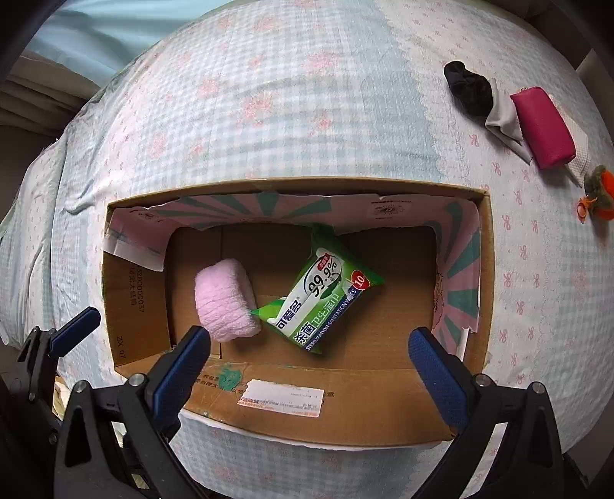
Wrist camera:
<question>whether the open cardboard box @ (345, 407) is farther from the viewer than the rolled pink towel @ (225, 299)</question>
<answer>no</answer>
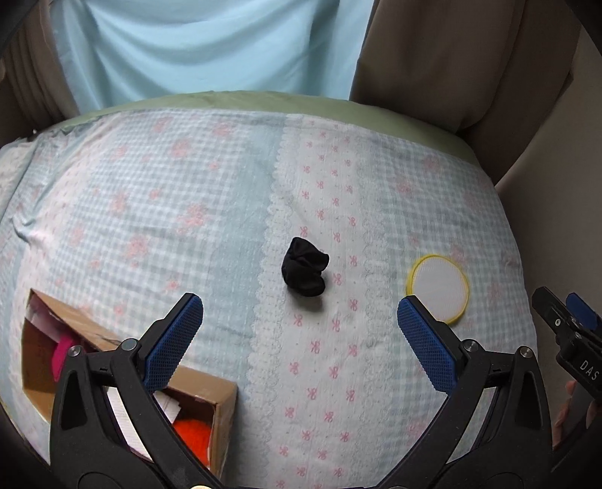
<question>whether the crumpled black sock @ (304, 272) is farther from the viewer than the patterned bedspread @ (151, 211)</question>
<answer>no</answer>
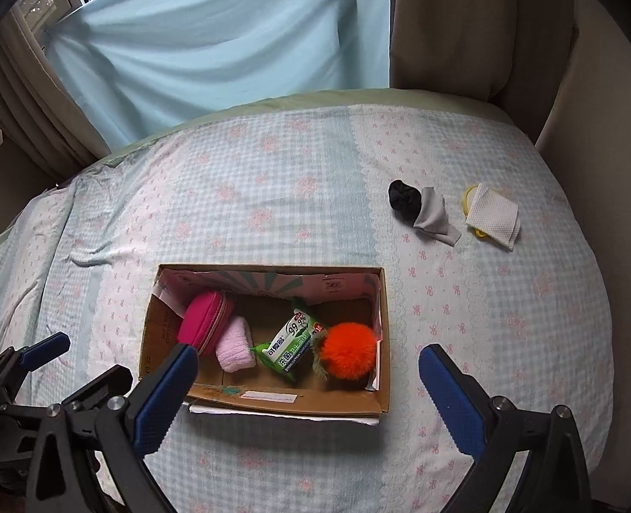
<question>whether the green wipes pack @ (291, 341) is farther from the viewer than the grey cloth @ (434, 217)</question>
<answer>no</answer>
